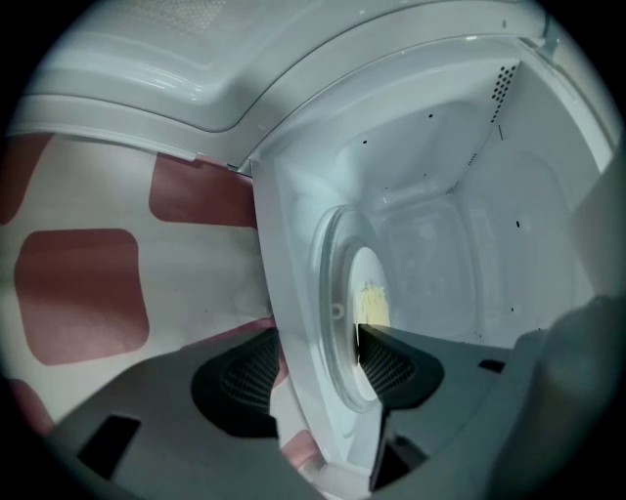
Report the depth value at the spot at pixel x=444, y=304. [centimeters] Answer in JSON.
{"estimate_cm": 21.9}
Report the depth value at the spot at pixel x=334, y=219. [centimeters] Answer in JSON.
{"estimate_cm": 13.0}
Report the depth value at the spot at pixel x=247, y=208. [centimeters] Answer in JSON.
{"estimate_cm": 11.9}
Report the depth value at the spot at pixel x=309, y=310. [centimeters] Answer in JSON.
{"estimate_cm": 8.8}
Report the depth value at the spot at pixel x=260, y=186. [centimeters] Answer in JSON.
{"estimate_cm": 9.9}
Report the depth value at the spot at pixel x=254, y=192. [centimeters] Answer in JSON.
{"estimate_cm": 10.2}
How far away from the viewer does the spot at pixel x=449, y=216 sit in centimeters? Answer in JSON.
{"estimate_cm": 21.1}
